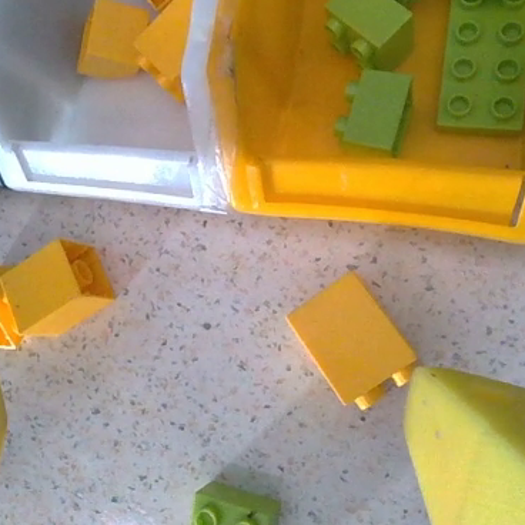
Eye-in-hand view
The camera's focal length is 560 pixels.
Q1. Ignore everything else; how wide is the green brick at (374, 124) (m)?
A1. approximately 0.024m

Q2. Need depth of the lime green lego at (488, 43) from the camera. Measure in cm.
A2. approximately 22.6cm

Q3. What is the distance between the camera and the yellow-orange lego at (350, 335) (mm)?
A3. approximately 205mm

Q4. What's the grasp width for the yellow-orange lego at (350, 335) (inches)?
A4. approximately 1.2in

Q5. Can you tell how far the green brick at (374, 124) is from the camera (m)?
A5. approximately 0.215m

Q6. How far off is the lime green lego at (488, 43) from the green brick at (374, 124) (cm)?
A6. approximately 6.2cm

